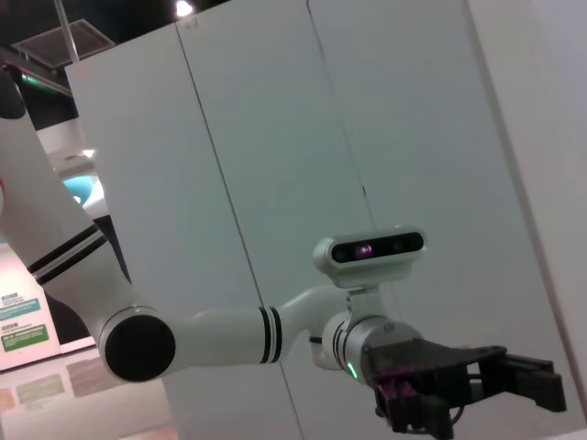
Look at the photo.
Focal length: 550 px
Input: Is the camera closer to the spot at (54, 330) than to the spot at (455, 90)? Reply YES or NO.
Output: NO
Input: Can you measure the spot at (130, 84) to the spot at (54, 330)?
Output: 4.15 metres
Input: depth of the spot at (130, 84)
Output: 1.53 metres
Input: What's the distance from my viewpoint to the spot at (268, 225)?
Output: 1.50 metres
Input: Could you estimate how far the spot at (344, 46) is from the camera?
Output: 1.41 metres
Input: What distance is the spot at (336, 28) from the camera at?
Output: 1.41 metres
Input: Check whether the distance from the camera to the spot at (394, 152) is below 2 metres. Reply YES or NO.
Output: YES
Input: In the actual world, the spot at (394, 152) is how far from the spot at (455, 90)?
Output: 0.21 metres
